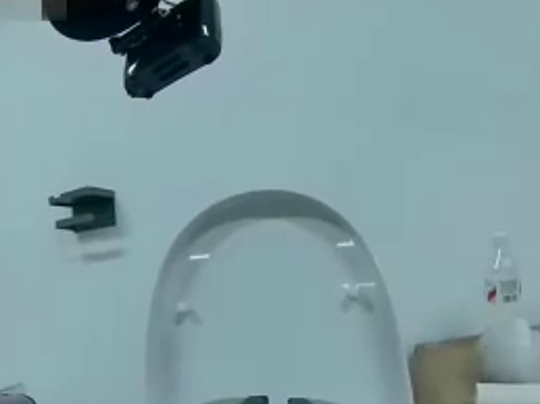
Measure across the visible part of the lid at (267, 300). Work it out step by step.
Actual span ≈ 34.6 cm
Edge pixels: (152, 298), (391, 304)
Span in the image = √((391 - 152)² + (304 - 298)²) = 239 px
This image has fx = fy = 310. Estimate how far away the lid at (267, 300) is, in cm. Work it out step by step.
Depth = focal length × actual span / span in the image = 310 × 34.6 / 239 = 44.9 cm
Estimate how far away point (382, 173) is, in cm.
64.2
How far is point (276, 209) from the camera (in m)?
0.47
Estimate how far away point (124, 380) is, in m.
0.80
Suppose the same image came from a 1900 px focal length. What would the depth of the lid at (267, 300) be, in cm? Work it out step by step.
Depth = focal length × actual span / span in the image = 1900 × 34.6 / 239 = 275.1 cm
